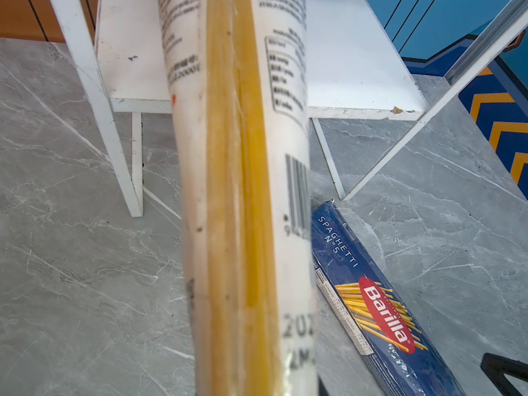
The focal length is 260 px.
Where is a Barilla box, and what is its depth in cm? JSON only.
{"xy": [419, 384], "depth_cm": 26.0}
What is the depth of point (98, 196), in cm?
30.8
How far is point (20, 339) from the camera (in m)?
0.236
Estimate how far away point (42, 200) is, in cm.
29.1
